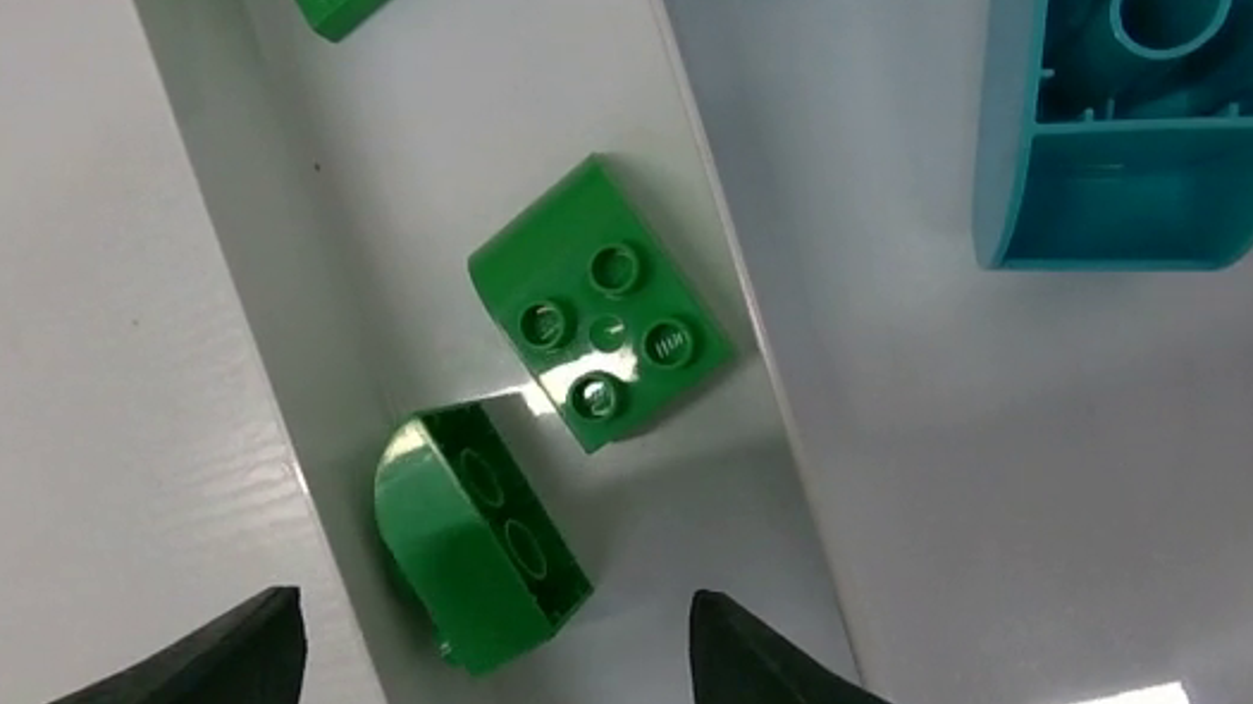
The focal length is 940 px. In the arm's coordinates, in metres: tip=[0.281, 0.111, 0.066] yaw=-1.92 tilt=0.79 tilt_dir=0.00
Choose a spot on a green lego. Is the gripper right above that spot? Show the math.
Green lego: pixel (581, 285)
Spot straight below the gripper: (532, 587)
Gap right in the picture ≈ 0.006 m
Gap up in the picture ≈ 0.053 m
Picture right, in the arm's axes = (cos(yaw), sin(yaw)) = (cos(-1.92), sin(-1.92)) = (-0.342, -0.940)
Picture up, in the arm's axes = (-sin(yaw), cos(yaw)) = (0.940, -0.342)
Move = gap right * picture right + gap up * picture up = 0.006 * (-0.342, -0.940) + 0.053 * (0.940, -0.342) = (0.048, -0.024) m
Target = tip + move = (0.281, 0.111) + (0.048, -0.024) = (0.329, 0.087) m
Length of the move = sqrt(0.048^2 + (-0.024)^2) = 0.054 m
Lined up (within 0.02 m)? 0.054 >= 0.02, so no
